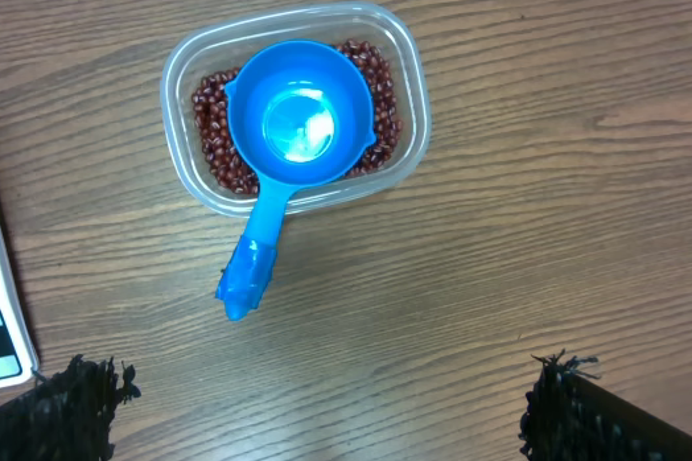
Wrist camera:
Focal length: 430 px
side-to-side offset of the tub at (411,91) from fingertips
[centimetres] Just the number. Positive means right.
Answer:
5.1
From the wrist camera's point of view, how high or low is the tub at (411,91) relative to the gripper's aim, in centimetres? Just the number. Positive means up.
Answer:
3.9
